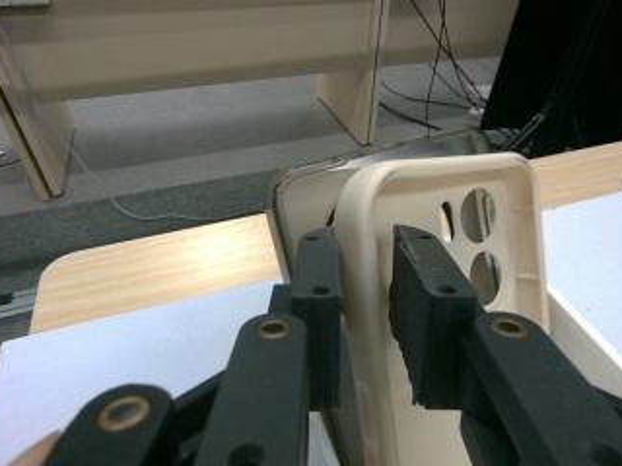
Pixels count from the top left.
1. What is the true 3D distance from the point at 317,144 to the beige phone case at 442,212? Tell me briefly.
Straight line: 5.6 feet.
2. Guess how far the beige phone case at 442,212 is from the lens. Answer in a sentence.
It's roughly 0.4 feet from the lens.
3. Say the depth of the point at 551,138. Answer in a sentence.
I'd say 4.4 feet.
